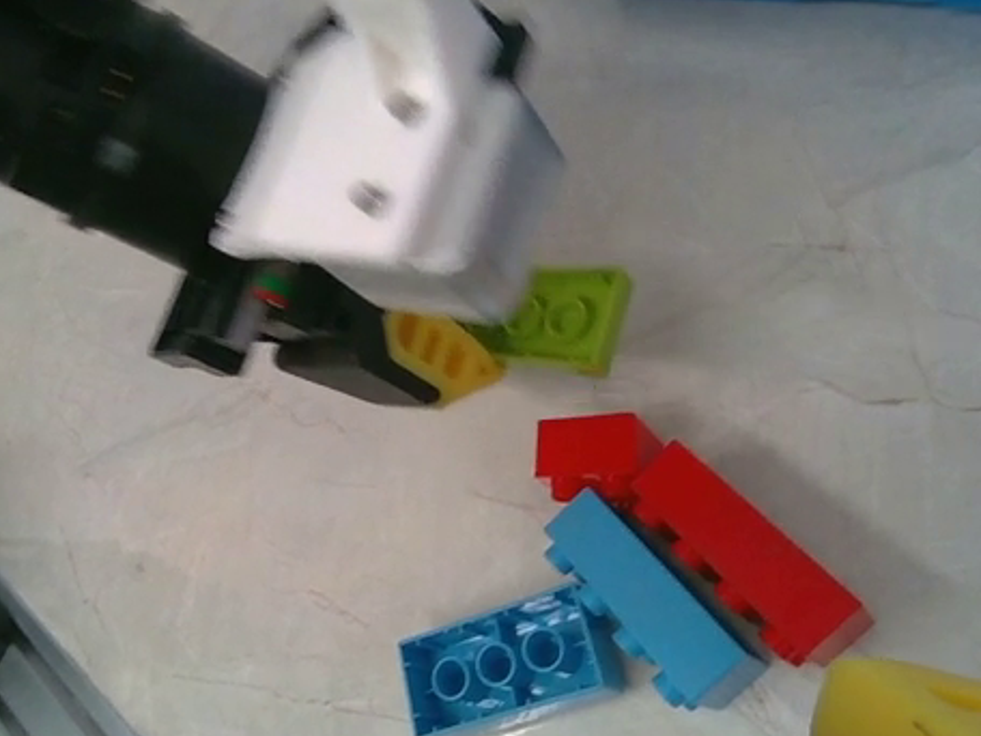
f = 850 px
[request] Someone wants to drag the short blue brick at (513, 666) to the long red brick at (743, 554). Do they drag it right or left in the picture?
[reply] Right.
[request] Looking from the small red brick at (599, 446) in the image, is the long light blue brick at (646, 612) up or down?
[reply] Down.
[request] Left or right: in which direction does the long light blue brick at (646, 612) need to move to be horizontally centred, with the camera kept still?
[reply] Left.
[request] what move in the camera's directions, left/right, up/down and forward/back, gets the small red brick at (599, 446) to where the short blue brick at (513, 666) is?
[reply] 0.026m left; 0.065m down; 0.003m back.
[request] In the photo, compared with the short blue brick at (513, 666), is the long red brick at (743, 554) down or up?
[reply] Up.
